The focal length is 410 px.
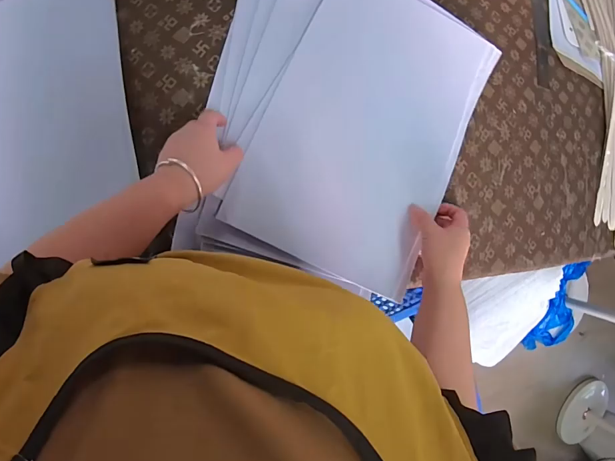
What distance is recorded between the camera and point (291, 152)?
1.687 ft

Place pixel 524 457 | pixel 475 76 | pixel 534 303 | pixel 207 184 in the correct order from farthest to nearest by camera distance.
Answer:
1. pixel 534 303
2. pixel 475 76
3. pixel 207 184
4. pixel 524 457

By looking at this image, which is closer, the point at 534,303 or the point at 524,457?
the point at 524,457

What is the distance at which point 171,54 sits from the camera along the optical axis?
49.8 centimetres

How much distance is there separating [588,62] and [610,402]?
175.7 cm

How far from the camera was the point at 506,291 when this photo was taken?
114.1cm

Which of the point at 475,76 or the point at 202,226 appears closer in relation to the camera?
the point at 202,226

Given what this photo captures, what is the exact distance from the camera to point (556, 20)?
59.5cm

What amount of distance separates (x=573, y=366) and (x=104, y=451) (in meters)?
1.945

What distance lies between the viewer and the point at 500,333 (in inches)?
46.78

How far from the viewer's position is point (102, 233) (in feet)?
1.086

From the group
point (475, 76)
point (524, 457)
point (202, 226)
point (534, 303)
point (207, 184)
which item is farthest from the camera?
point (534, 303)

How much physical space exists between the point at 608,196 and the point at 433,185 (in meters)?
0.418

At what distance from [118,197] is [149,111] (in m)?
0.202

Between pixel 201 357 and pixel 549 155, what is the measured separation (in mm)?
658

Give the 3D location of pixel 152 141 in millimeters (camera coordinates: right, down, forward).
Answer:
(-202, -117, 500)

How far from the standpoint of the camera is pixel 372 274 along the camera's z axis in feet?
1.755

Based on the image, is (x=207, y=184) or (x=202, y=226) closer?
(x=207, y=184)

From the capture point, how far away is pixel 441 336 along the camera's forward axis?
448 mm

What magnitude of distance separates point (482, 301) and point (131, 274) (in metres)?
1.141

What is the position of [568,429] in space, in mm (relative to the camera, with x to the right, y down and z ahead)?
(1209, 909, 1440)

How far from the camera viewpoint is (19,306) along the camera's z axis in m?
0.213

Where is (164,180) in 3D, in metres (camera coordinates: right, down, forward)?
(-0.138, -0.049, 0.379)
